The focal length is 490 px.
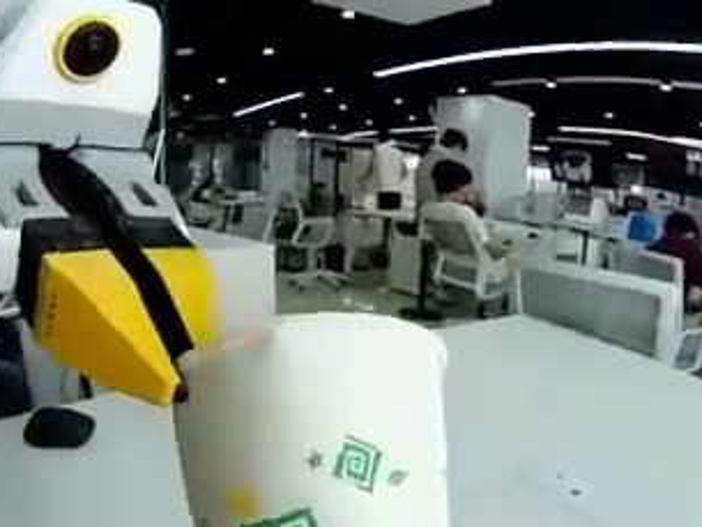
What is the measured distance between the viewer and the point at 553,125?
5.58 meters

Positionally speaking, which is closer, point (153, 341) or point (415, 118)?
point (153, 341)

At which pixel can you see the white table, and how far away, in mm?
(696, 507), 405 mm

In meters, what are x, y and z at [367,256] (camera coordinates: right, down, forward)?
(0.169, -0.074, 5.091)

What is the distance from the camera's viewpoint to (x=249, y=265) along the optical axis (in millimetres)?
2230

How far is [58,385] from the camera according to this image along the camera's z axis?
1.69 metres

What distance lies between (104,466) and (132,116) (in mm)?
438

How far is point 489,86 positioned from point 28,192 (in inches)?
249.64

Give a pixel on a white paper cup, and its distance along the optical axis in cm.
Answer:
(316, 507), 8.5 cm

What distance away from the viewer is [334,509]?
8.6cm

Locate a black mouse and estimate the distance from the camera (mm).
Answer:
(56,426), 508 mm

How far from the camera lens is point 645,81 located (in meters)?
4.42

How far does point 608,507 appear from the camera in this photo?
1.375 feet

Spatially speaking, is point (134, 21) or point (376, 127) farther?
point (376, 127)

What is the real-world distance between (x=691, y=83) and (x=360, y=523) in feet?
19.00

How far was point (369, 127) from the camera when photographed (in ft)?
19.62

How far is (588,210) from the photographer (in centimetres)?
347.2

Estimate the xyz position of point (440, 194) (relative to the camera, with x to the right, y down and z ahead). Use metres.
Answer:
(0.574, -0.458, 3.113)

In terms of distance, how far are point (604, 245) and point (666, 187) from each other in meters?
0.64
